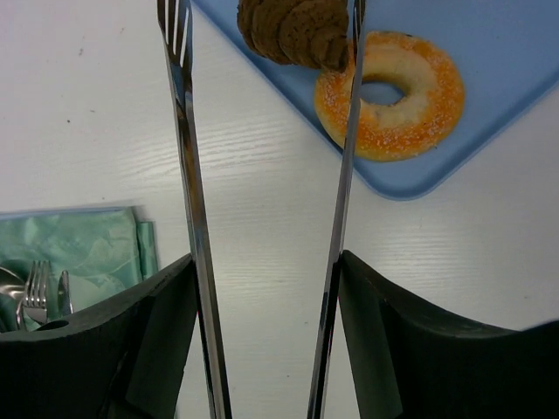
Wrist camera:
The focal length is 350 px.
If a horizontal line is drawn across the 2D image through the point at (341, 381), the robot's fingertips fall above it.
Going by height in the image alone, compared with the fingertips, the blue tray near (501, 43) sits higher.
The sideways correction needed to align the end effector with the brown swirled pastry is 1.8 cm to the right.
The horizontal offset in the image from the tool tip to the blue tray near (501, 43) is 15.4 cm to the right.
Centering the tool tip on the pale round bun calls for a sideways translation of 8.3 cm to the right.
